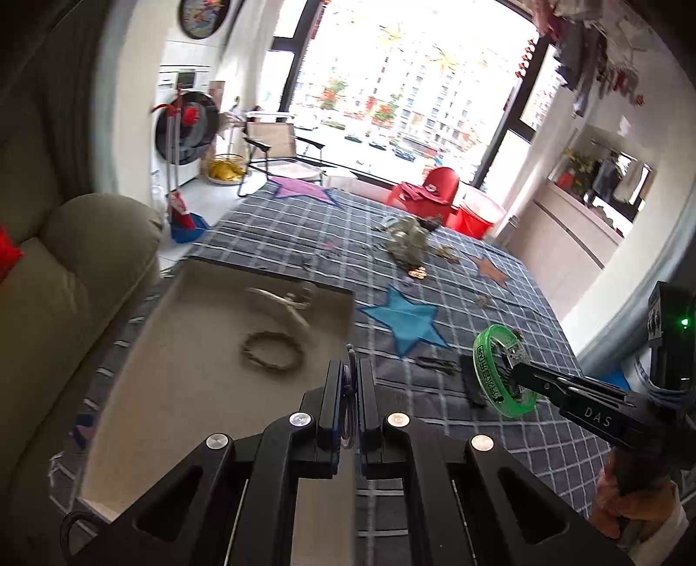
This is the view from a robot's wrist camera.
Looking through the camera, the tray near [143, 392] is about 18 centimetres away.
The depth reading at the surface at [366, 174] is 210 centimetres.
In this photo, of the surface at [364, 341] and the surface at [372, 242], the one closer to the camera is the surface at [364, 341].
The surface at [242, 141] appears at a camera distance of 171 centimetres.
